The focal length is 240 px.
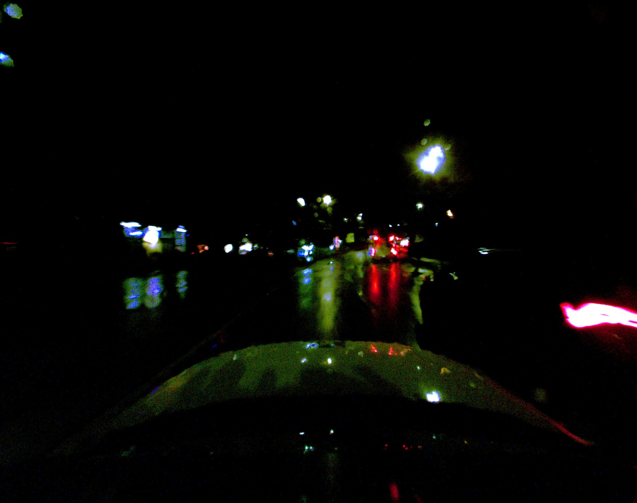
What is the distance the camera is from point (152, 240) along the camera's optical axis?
125 ft

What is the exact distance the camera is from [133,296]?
7630 millimetres

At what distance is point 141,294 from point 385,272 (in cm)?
2402

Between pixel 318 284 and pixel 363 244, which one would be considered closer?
pixel 318 284

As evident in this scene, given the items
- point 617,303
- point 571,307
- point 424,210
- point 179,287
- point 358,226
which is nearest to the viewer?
point 617,303

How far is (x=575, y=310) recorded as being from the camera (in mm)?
2028

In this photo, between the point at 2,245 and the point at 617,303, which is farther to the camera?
the point at 2,245

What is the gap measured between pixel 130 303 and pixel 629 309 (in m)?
9.24

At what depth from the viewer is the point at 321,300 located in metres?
7.21

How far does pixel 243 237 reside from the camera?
39058mm

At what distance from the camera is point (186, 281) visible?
11581 millimetres

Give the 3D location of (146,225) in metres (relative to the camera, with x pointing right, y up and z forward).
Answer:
(-31.87, 4.34, 43.05)

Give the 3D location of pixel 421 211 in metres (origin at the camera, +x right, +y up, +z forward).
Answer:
(9.84, 3.81, 23.88)

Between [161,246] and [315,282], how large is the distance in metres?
39.4

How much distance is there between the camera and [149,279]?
12.4m

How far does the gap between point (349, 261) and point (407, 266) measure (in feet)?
178

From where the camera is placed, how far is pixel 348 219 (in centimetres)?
7611

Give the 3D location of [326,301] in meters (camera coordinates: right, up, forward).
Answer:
(0.11, -1.50, 7.01)

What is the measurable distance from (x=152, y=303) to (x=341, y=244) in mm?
71045

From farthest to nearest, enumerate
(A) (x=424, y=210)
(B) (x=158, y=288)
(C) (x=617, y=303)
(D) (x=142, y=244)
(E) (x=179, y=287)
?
1. (D) (x=142, y=244)
2. (A) (x=424, y=210)
3. (E) (x=179, y=287)
4. (B) (x=158, y=288)
5. (C) (x=617, y=303)

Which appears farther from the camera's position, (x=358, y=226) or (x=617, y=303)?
(x=358, y=226)

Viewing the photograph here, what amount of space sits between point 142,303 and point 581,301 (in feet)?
29.0

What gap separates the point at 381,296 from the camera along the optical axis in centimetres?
769
